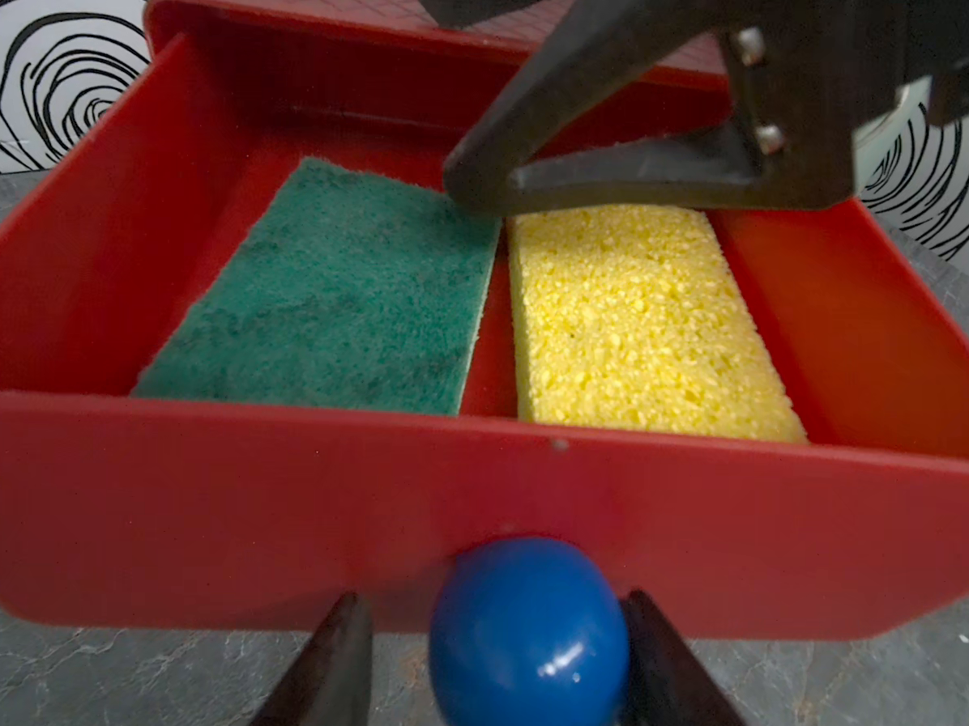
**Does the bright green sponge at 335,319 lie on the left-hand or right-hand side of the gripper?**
It's left for the bright green sponge at 335,319.

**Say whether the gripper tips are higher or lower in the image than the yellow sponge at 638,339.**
In the image, the gripper tips appear lower than the yellow sponge at 638,339.

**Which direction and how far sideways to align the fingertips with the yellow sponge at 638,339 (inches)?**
Probably 1.5 inches right.

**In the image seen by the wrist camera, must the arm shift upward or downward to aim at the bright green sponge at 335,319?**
Shift up, then it points at the bright green sponge at 335,319.

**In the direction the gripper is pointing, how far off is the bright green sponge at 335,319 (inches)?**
About 2.3 inches.

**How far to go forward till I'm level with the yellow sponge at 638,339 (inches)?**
2.4 inches in the pointing direction.

